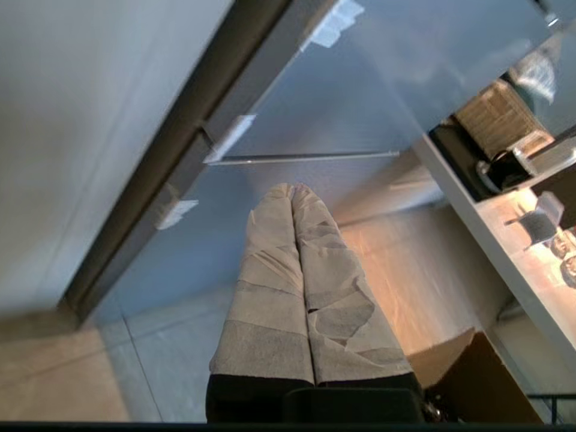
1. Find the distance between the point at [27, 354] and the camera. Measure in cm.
Roughly 96.5 centimeters.
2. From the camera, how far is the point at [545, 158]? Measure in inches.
37.6 inches, roughly.
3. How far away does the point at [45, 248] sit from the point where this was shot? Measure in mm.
Roughly 679 millimeters.
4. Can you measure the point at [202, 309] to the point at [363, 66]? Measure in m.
Close to 1.032 meters.
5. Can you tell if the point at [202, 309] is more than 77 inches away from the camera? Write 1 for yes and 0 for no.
0
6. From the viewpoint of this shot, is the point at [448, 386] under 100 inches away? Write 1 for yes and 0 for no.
1
